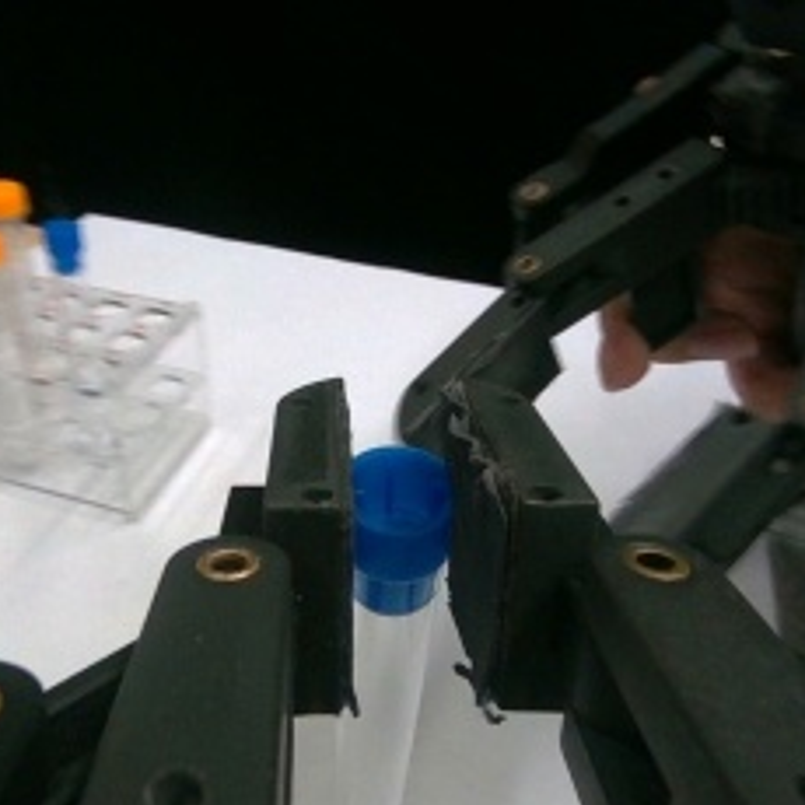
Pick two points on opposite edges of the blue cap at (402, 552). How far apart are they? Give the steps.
True span ≈ 2.2 cm
Endpoints: (402, 446), (402, 614)
Span in the image = 614 − 446 = 168 px
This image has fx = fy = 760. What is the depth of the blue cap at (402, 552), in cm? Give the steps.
Depth = focal length × true span ÷ span in the image = 760 × 2.2 ÷ 168 = 10.0 cm
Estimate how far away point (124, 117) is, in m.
1.091
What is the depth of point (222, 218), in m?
1.082
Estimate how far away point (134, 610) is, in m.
0.301
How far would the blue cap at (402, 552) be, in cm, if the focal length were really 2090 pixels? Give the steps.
Depth = focal length × true span ÷ span in the image = 2090 × 2.2 ÷ 168 = 27.4 cm
